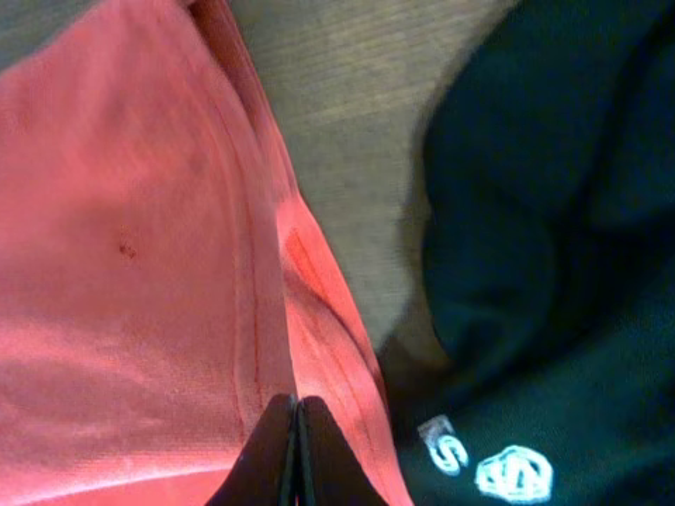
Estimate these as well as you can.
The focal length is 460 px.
Operator: Is 3.2 centimetres of forward travel enough to carry the fingertips beyond the point where they line up with the black garment at 588,139? True or false?
Robot: false
Operator: With respect to the black garment at 588,139, what is the relative position of the small white logo at 513,478 along the camera's left/right, up/down and forward/back axes?
Robot: 2.2 centimetres left, 10.8 centimetres down and 0.3 centimetres forward
